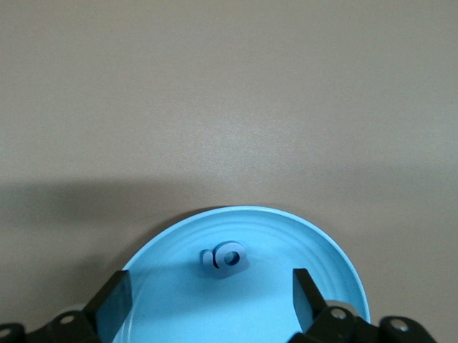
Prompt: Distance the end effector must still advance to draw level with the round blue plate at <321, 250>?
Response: approx. 4 cm

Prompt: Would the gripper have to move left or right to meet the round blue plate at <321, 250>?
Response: right

